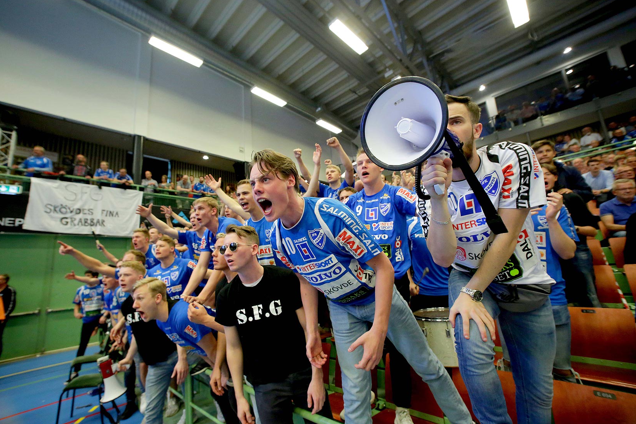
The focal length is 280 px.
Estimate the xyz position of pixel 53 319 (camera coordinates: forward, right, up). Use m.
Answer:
(6.95, -6.68, -2.71)

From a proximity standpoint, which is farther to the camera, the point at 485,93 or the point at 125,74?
the point at 485,93

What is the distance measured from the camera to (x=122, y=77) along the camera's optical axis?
29.0 feet

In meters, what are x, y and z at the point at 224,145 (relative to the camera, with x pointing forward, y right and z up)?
(11.15, -3.72, 2.65)

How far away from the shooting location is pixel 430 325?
2.09 metres

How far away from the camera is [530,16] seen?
8.45m

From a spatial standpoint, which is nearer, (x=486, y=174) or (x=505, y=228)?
(x=505, y=228)

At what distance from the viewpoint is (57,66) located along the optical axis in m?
7.68

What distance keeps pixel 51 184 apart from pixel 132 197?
66.9 inches

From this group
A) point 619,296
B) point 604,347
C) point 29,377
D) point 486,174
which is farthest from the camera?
point 29,377

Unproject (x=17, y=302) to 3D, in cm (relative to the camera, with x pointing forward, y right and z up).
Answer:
(656, -720, -217)

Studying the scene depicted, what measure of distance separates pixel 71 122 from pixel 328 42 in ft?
27.2

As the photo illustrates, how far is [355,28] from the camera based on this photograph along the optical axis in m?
7.97

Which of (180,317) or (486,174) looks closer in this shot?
(486,174)

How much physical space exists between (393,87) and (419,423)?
247cm

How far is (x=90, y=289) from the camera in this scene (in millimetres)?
5963

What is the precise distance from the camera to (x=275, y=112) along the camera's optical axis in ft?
43.2

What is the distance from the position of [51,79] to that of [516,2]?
12259 millimetres

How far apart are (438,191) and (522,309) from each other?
691mm

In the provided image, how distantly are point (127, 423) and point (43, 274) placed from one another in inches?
226

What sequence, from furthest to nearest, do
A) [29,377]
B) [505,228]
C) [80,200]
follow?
[80,200] > [29,377] > [505,228]

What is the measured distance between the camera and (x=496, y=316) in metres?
1.27

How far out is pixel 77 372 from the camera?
4327 millimetres
